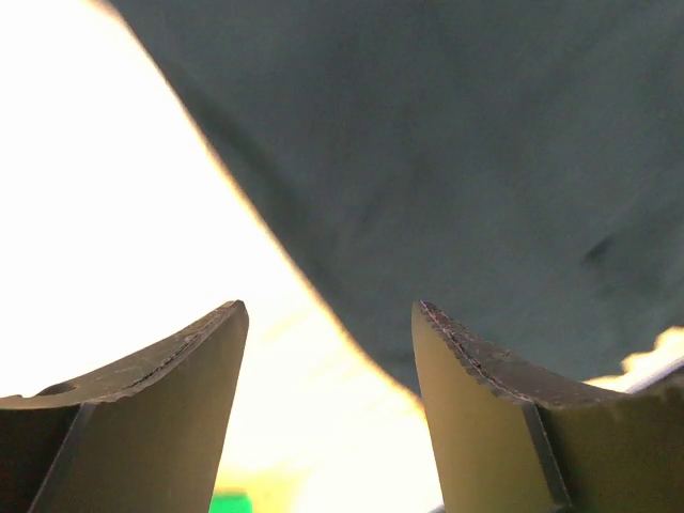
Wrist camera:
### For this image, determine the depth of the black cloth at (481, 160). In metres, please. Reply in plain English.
The distance from the camera to the black cloth at (481, 160) is 0.208m.

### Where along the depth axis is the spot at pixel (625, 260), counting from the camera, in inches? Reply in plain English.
Relative to the camera, the spot at pixel (625, 260) sits at a depth of 10.4in.

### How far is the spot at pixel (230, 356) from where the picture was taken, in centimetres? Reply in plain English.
The spot at pixel (230, 356) has a depth from the camera of 13.2cm.

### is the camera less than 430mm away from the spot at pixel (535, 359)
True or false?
True

